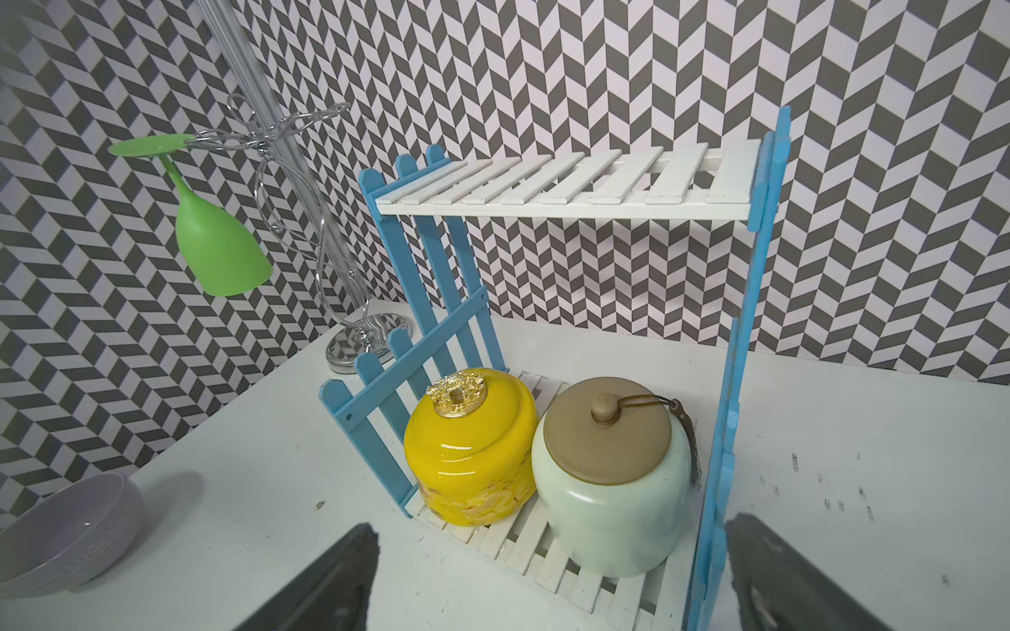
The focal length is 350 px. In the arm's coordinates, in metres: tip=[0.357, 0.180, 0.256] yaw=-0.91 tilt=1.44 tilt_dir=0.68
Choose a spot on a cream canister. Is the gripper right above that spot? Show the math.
Cream canister: at (611, 491)
Where the gripper would land: below the image
Offset right in the image ≈ 0.033 m
Offset up in the image ≈ 0.092 m
Image right, in the arm's axes = (cos(yaw), sin(yaw)) = (cos(-0.91), sin(-0.91)) = (0.614, -0.790)
Image up, in the arm's axes = (-sin(yaw), cos(yaw)) = (0.790, 0.614)
Move = offset right × image right + offset up × image up = 0.033 × (0.614, -0.790) + 0.092 × (0.790, 0.614) = (0.093, 0.030) m
New position = tip + move = (0.357, 0.180) + (0.093, 0.030) = (0.450, 0.210) m
Distance to move = √(0.093² + 0.030²) = 0.098 m
Lined up (within 0.02 m)? 0.098 ≥ 0.02, so no
